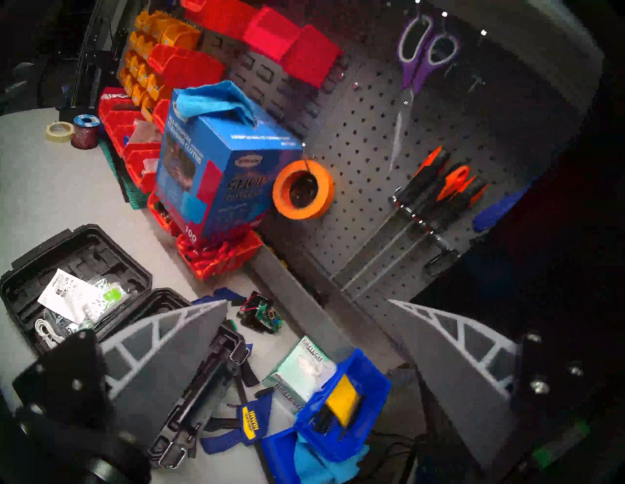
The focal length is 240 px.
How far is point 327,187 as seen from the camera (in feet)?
1.41

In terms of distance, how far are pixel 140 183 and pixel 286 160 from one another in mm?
381

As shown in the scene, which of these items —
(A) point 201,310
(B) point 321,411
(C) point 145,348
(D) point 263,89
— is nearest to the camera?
(C) point 145,348

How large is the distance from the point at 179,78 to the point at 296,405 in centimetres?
75.3

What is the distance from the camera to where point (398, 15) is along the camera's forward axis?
1.062 ft

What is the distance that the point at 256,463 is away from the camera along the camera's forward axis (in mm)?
371

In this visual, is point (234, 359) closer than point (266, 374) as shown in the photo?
Yes

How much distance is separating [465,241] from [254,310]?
1.493ft

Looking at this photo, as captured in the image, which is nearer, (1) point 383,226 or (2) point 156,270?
(1) point 383,226

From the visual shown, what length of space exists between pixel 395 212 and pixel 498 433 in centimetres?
38.7

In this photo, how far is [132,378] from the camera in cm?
5.3

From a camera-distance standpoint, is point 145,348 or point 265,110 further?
point 265,110

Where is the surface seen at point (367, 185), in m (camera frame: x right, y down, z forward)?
(0.107, -0.100, 0.429)

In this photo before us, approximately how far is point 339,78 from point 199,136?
269 mm

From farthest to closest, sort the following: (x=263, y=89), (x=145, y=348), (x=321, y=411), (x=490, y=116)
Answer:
(x=263, y=89), (x=321, y=411), (x=490, y=116), (x=145, y=348)

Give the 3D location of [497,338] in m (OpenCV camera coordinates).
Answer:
(0.057, 0.030, 0.062)

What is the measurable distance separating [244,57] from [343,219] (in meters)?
0.45

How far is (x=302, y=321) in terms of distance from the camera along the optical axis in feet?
1.83

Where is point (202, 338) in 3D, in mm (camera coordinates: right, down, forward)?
(-41, 38, 88)

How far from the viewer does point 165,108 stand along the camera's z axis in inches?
19.11

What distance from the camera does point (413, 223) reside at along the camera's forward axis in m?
0.39

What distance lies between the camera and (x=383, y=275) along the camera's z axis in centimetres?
44.8

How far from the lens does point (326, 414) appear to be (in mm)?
409
